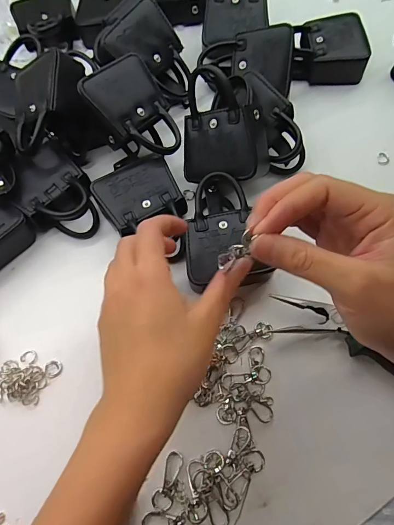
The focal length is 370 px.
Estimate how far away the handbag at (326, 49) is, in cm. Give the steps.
Opposite edges: (293, 50), (371, 50)
Physical size ≈ 8.9 cm
Apparent size = 371 - 293 = 78 px
Depth = focal length × physical size / apparent size = 370 × 8.9 / 78 = 42.2 cm
